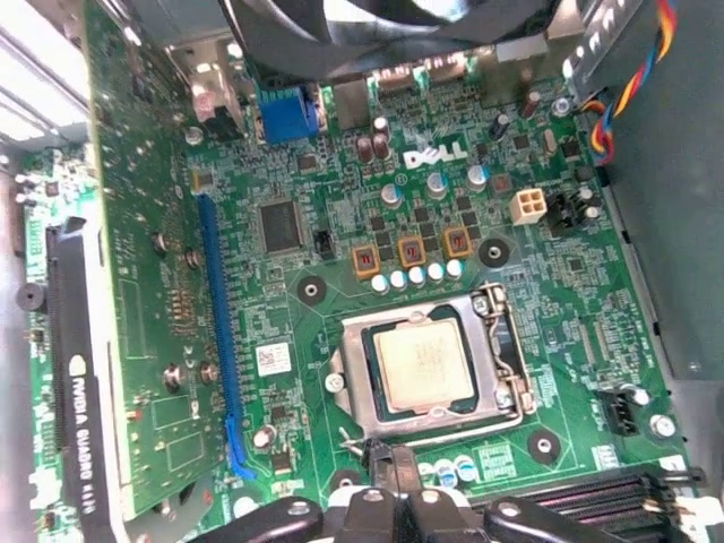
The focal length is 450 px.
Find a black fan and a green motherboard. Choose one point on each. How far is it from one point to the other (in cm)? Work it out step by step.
Black fan: pixel (298, 42), depth ~ 13.1 cm
Green motherboard: pixel (298, 204), depth ~ 18.7 cm
Difference in the image plane ~ 3.9 cm
Depth difference = 18.7 - 13.1 = 5.6 cm
Distance = sqrt(difference in the image plane**2 + depth difference**2) = sqrt(3.9**2 + 5.6**2) = 6.8 cm
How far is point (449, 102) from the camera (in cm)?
19.3
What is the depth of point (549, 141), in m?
0.18
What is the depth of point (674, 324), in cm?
16.9
